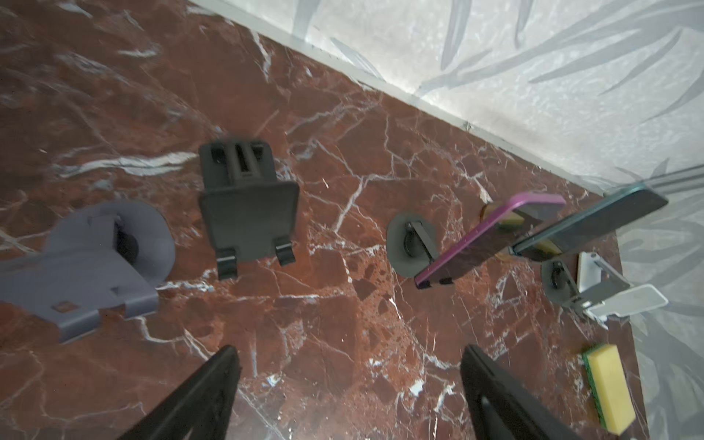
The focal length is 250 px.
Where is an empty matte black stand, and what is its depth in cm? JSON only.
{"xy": [248, 205], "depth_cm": 18.1}
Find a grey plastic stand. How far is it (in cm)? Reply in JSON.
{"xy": [409, 244], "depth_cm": 33.0}
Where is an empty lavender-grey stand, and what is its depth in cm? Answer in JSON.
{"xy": [103, 262], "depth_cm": 14.8}
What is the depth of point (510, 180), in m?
0.453
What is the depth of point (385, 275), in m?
0.312
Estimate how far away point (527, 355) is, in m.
0.386
